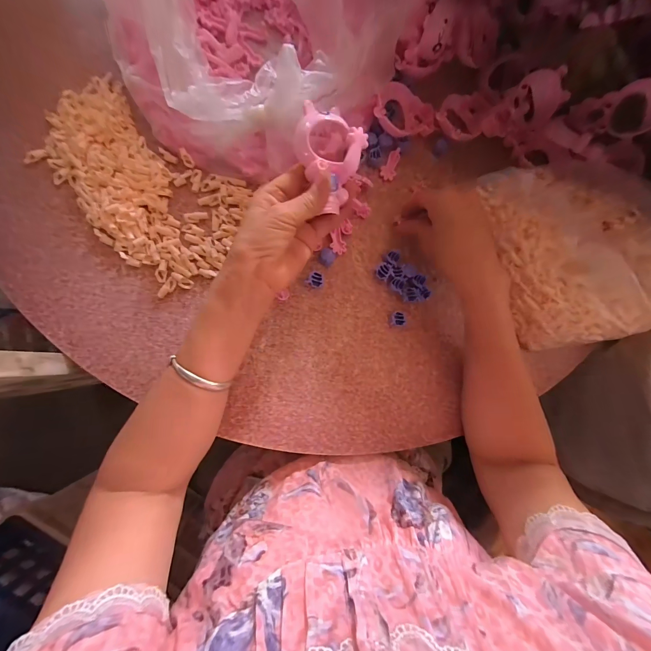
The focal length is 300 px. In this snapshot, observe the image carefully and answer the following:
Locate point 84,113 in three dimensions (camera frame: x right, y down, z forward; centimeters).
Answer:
(-25.8, -22.6, 32.4)

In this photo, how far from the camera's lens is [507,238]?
0.36 metres

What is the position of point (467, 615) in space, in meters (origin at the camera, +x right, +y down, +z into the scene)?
(0.089, 0.182, 0.190)

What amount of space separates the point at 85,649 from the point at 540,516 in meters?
0.33

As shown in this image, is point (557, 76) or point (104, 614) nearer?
point (104, 614)

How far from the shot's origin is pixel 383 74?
1.137 feet

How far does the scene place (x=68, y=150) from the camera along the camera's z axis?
32.1 centimetres

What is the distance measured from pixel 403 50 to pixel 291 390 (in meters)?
0.44

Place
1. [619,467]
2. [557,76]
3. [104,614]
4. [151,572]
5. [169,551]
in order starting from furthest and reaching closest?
[619,467], [557,76], [169,551], [151,572], [104,614]

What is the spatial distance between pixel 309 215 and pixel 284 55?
0.15 m

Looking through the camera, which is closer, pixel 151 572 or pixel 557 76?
pixel 151 572

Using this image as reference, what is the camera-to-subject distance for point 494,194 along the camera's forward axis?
36.2cm

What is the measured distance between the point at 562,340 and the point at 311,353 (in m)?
0.30

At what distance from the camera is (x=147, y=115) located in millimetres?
326

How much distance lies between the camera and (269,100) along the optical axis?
0.30 m

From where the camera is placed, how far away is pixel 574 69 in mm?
404

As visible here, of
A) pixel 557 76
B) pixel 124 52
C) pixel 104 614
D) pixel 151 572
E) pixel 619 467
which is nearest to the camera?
pixel 104 614

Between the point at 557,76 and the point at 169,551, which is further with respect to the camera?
the point at 557,76

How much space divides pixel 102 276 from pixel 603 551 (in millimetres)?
505

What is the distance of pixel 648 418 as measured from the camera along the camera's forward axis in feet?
1.29

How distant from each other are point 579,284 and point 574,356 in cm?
11.6

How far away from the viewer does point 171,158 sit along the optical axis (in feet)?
1.14

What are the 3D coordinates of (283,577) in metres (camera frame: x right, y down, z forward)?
(-0.031, 0.185, 0.222)
